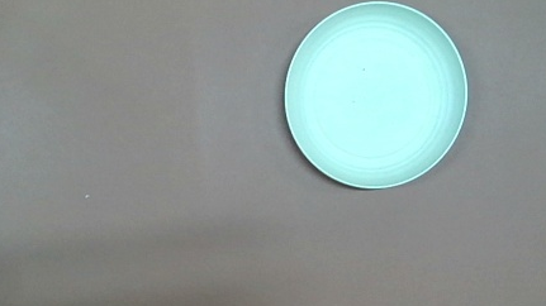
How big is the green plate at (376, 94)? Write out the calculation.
Physical span ≈ 22.8 cm
Edge pixels: (375, 1), (375, 189)
Span in the image = 189 - 1 = 188 px
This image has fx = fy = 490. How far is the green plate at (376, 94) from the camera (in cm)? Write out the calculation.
Distance from the camera = focal length · physical span / span in the image = 490 · 22.8 / 188 = 59.4 cm
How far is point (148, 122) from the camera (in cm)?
62.5
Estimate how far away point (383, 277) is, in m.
0.652
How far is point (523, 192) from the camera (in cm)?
63.7
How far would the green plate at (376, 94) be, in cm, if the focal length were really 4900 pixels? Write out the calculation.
Distance from the camera = focal length · physical span / span in the image = 4900 · 22.8 / 188 = 594.3 cm
